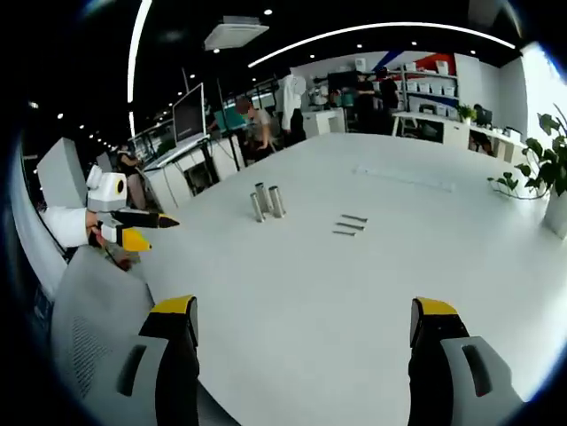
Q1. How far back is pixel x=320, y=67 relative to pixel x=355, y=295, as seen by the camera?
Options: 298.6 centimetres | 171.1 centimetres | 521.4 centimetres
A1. 298.6 centimetres

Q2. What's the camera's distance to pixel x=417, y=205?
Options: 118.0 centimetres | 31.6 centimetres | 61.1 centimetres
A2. 31.6 centimetres

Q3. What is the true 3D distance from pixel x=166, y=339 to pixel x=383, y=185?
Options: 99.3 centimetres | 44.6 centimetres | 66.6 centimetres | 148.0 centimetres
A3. 44.6 centimetres

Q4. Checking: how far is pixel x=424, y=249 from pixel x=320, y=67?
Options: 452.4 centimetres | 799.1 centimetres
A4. 452.4 centimetres

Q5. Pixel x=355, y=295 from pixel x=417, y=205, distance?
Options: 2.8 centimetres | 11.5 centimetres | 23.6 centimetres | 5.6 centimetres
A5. 23.6 centimetres

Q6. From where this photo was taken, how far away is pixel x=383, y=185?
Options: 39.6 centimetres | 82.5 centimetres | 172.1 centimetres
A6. 39.6 centimetres

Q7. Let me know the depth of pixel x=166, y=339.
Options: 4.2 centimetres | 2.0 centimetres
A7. 4.2 centimetres

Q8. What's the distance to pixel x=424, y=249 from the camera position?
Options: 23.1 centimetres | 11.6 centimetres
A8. 23.1 centimetres

